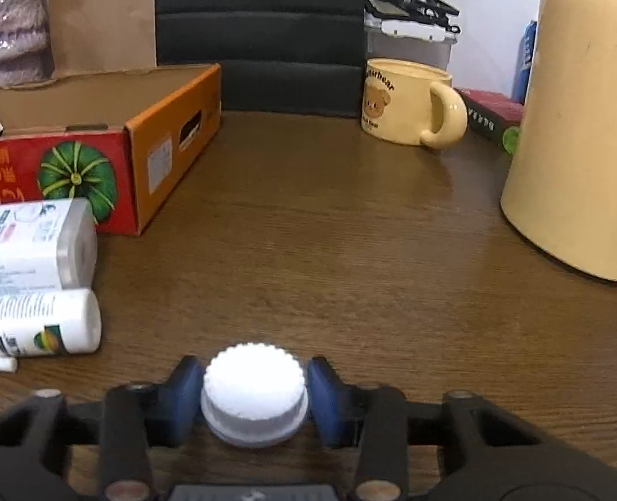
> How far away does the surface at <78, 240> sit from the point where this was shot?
183 mm
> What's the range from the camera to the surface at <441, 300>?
222 mm
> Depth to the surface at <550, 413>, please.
161 mm
